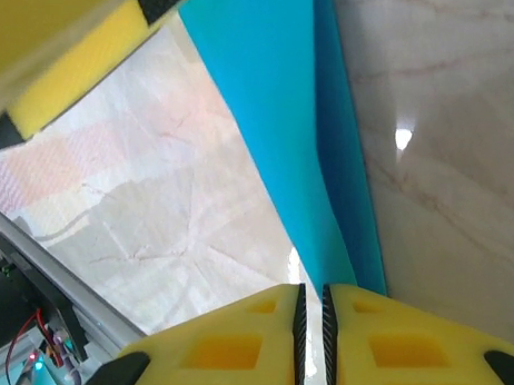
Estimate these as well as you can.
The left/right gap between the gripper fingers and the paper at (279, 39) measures 7 millimetres left.
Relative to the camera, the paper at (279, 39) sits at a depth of 83 millimetres.
